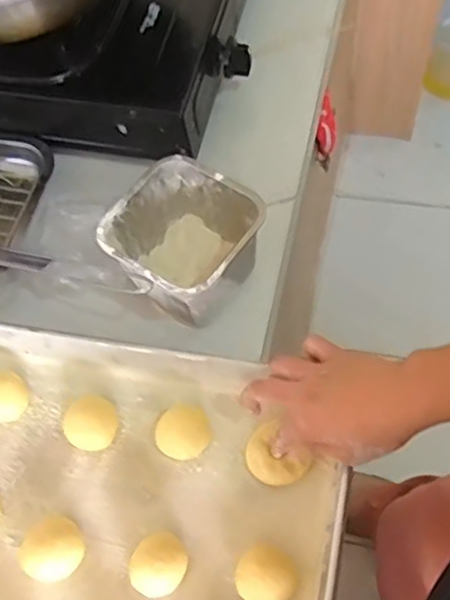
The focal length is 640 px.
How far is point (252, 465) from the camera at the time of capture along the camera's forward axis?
0.527 meters

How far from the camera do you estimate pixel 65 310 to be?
2.079 ft

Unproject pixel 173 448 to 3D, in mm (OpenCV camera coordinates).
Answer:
(-44, 128, 539)

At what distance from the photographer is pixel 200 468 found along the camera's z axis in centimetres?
53.3

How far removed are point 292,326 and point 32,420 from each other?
0.902 meters

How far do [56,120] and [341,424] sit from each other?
44.3 centimetres

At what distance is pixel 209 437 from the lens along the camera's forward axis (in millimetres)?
544

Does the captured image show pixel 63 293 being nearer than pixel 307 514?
No

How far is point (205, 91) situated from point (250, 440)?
397 mm

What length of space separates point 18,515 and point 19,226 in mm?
289

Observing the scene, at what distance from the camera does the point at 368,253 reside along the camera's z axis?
4.961 feet

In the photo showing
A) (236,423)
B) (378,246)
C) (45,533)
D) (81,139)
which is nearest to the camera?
(45,533)

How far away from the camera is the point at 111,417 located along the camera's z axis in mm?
552

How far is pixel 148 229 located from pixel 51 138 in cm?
17.4

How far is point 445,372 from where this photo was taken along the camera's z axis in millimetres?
420

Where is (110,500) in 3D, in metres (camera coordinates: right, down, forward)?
(-0.097, 0.169, 0.528)

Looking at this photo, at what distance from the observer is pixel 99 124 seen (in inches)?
26.39

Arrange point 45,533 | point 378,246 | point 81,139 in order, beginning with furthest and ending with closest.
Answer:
point 378,246, point 81,139, point 45,533

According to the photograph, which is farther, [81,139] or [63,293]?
[81,139]

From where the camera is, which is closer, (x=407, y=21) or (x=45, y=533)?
(x=45, y=533)

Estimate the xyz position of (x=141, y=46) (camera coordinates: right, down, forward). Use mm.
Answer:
(-97, -294, 783)

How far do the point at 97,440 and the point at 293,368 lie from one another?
0.184 meters

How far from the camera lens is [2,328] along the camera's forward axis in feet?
1.907
